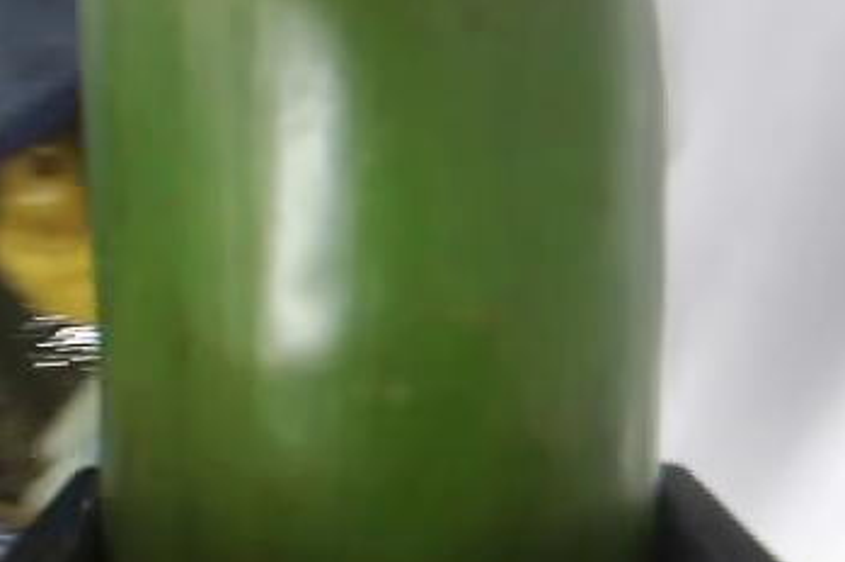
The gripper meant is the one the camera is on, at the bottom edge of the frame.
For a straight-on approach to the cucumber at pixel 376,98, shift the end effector 0.0 cm left and 5.2 cm up.
